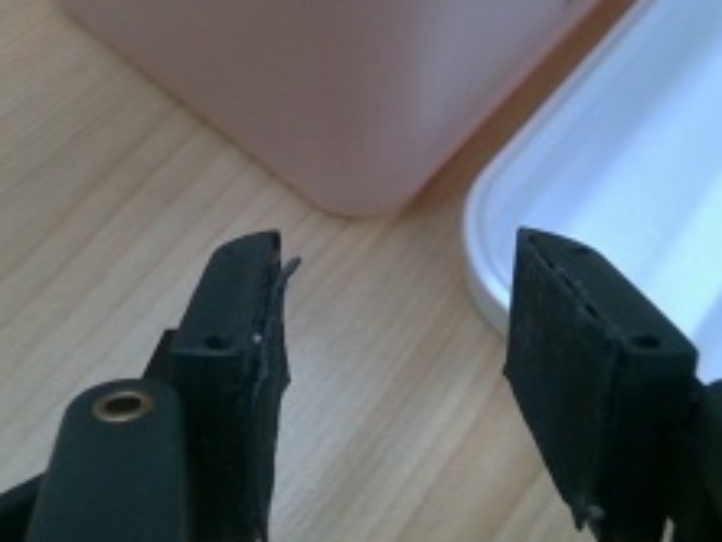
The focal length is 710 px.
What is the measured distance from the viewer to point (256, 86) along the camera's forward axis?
0.173 m

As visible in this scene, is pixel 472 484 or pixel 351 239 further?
pixel 351 239

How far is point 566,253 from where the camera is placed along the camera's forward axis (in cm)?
9.4

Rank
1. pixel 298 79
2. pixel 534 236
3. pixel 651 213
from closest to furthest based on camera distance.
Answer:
pixel 534 236, pixel 298 79, pixel 651 213

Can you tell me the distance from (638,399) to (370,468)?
0.109 meters

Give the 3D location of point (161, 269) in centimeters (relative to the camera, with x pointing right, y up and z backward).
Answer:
(-5.5, 0.1, -19.1)

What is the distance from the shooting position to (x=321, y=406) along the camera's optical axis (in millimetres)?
179

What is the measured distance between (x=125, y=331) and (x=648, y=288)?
140mm

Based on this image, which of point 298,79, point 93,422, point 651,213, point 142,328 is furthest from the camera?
point 651,213

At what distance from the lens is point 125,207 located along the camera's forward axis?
19.8 cm

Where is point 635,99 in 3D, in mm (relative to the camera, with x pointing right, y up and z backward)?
(84, 53, -220)

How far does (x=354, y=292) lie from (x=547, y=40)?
8.9 centimetres

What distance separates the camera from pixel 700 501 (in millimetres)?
71

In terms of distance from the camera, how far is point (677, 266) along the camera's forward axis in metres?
0.199

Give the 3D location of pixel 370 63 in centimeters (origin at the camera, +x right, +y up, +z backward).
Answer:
(0.2, 4.2, -14.3)

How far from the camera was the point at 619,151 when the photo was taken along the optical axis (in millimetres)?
213

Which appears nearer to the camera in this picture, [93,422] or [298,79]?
[93,422]

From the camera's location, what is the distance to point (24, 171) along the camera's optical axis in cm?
20.1

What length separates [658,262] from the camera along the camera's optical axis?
0.199 m

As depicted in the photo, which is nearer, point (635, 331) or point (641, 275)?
point (635, 331)

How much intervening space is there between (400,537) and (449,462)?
0.021 m

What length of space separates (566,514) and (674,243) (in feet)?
0.268

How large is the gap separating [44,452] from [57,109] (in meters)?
0.103
